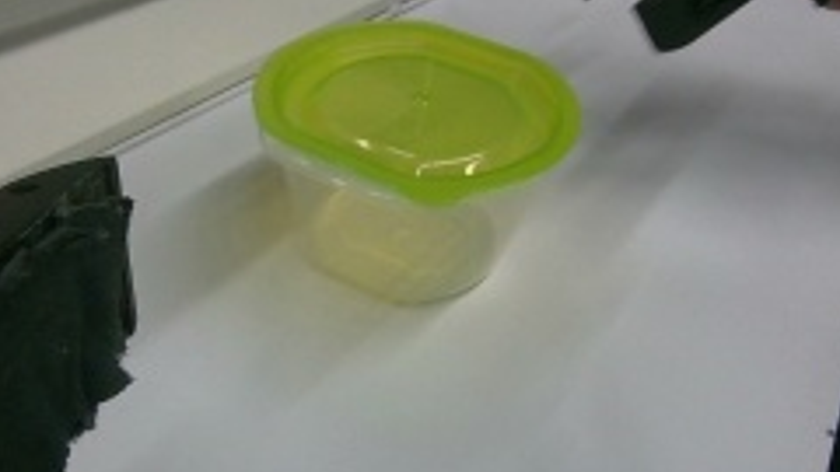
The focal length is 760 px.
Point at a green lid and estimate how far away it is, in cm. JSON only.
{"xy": [428, 110], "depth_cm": 26.6}
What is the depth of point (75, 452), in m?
0.20
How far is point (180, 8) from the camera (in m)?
0.39
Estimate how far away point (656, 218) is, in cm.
31.2
